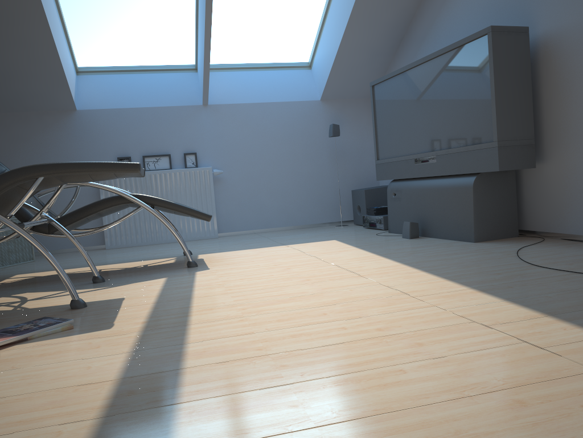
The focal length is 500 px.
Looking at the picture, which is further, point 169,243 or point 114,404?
point 169,243

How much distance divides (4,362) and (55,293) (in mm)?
1320

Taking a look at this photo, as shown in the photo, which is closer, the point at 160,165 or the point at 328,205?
the point at 160,165

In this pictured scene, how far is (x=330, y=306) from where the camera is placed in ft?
6.80

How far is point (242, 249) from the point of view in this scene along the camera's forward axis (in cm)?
437

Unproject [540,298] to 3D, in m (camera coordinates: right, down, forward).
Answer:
(0.95, 0.30, 1.93)

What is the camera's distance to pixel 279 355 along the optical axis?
152 cm

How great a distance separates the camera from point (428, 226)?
412cm

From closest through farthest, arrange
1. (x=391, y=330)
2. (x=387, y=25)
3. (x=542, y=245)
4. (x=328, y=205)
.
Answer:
(x=391, y=330)
(x=542, y=245)
(x=387, y=25)
(x=328, y=205)

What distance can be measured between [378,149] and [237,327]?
11.0 ft

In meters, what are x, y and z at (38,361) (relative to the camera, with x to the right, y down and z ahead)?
(-0.83, 0.47, 1.65)

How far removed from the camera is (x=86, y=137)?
541 cm

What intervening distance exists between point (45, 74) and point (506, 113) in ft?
13.5

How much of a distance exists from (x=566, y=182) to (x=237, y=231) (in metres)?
3.52

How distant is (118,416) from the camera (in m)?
1.18

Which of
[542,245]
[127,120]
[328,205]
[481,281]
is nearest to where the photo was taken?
[481,281]

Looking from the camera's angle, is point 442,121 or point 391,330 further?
point 442,121

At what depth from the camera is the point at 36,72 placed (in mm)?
4788

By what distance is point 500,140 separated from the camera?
3.36m

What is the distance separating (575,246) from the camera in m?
3.08

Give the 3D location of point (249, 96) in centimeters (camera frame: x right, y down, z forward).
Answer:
(-49, -143, 586)

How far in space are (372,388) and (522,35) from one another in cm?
303

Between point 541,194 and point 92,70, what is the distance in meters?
4.73
